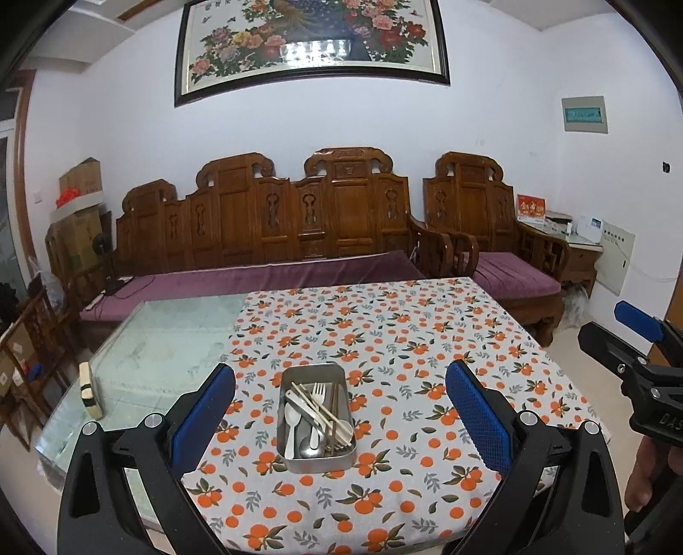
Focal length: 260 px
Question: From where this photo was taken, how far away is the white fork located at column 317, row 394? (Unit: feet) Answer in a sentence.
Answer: The camera is separated from the white fork located at column 317, row 394 by 1.6 feet.

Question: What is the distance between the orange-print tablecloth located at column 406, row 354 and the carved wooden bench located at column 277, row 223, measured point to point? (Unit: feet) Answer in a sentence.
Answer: Measured in 3D, the distance from the orange-print tablecloth located at column 406, row 354 to the carved wooden bench located at column 277, row 223 is 3.9 feet.

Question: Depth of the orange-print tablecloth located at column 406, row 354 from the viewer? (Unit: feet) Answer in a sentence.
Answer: Seen from the camera, the orange-print tablecloth located at column 406, row 354 lies at a depth of 2.0 feet.

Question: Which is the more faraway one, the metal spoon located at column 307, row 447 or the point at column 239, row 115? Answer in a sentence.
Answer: Given the metal spoon located at column 307, row 447 and the point at column 239, row 115, the farther one from the lens is the point at column 239, row 115.

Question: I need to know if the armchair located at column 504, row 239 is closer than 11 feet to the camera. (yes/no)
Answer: yes

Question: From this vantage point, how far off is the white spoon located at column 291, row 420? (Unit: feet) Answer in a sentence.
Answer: The white spoon located at column 291, row 420 lies at roughly 1.4 feet from the camera.

